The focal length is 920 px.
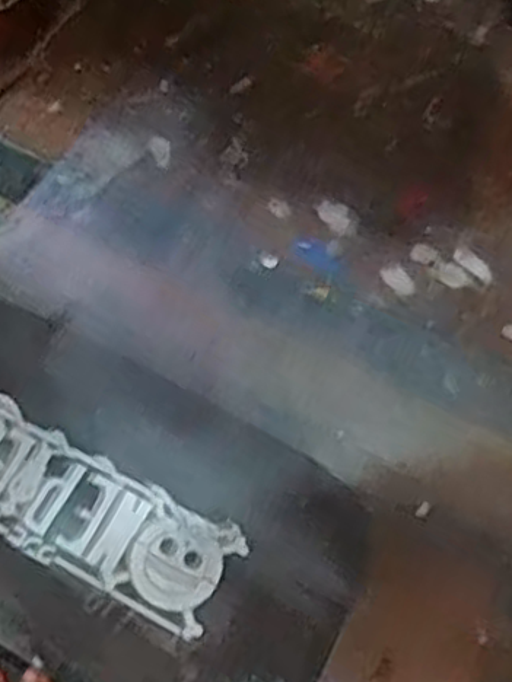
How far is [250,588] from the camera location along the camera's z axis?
1.387ft

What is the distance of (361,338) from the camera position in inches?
18.91

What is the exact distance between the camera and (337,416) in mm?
459

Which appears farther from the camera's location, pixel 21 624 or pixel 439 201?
pixel 439 201

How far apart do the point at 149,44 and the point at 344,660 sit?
0.38 meters

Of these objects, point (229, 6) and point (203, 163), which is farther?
point (229, 6)

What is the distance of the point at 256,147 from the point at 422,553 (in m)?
0.25

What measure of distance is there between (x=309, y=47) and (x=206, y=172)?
11.8 cm

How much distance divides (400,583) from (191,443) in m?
0.11

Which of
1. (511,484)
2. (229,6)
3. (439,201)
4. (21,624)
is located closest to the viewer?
(21,624)

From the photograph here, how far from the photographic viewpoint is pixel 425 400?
463 millimetres

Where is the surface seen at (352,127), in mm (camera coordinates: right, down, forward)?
(57, -127, 546)

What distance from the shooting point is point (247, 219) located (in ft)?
1.69

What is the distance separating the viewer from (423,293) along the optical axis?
19.43 inches

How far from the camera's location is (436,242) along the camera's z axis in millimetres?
505

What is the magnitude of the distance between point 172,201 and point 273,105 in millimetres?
97

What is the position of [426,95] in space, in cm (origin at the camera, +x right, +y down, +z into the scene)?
(10.0, -14.5, 54.5)

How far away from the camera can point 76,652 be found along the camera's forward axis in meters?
0.40

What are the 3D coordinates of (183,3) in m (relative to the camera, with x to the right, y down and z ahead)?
(-0.048, -0.222, 0.590)

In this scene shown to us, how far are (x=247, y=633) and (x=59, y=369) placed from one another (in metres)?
0.16

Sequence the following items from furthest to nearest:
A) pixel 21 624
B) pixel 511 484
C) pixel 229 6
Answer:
pixel 229 6, pixel 511 484, pixel 21 624

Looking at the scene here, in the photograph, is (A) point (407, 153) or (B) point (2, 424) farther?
(A) point (407, 153)

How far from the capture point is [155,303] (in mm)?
490
